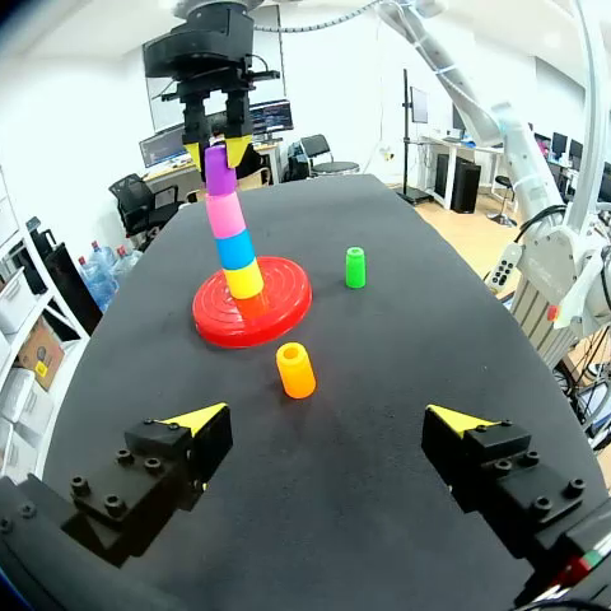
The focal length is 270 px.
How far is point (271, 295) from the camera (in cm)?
34.6
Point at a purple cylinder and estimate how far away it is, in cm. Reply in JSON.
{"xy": [220, 178], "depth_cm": 24.6}
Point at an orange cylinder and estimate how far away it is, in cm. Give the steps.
Position in the image: (297, 376)
Edges: (281, 374), (311, 366)
Apparent size = √((311 - 281)² + (374 - 366)²) = 31 px
Actual size ≈ 2.9 cm
Depth = focal length × actual size / apparent size = 270 × 2.9 / 31 = 25.3 cm
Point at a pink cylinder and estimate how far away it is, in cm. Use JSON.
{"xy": [224, 210], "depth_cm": 26.9}
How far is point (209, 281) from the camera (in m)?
0.387
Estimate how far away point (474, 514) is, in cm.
14.8
